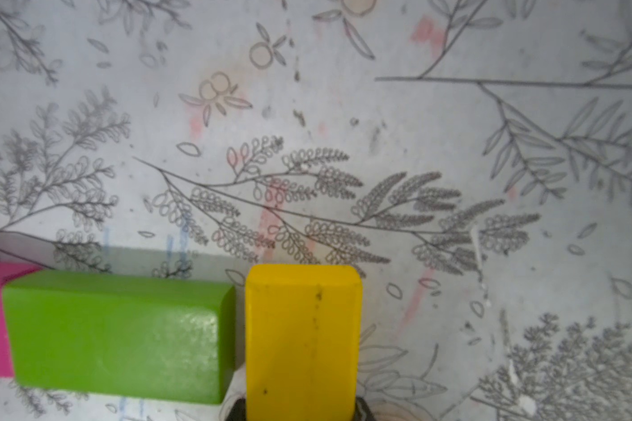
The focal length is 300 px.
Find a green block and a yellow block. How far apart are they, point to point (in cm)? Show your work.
Green block: pixel (116, 335), depth ~ 8.3 cm
Yellow block: pixel (304, 301), depth ~ 7.5 cm
Difference in the image plane ~ 5.2 cm
Depth difference = 8.3 - 7.5 = 0.8 cm
Total distance = sqrt(difference in the image plane**2 + depth difference**2) = sqrt(5.2**2 + 0.8**2) = 5.3 cm
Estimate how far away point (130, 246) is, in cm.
9.3
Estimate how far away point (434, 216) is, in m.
0.09
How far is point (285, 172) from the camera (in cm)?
8.6
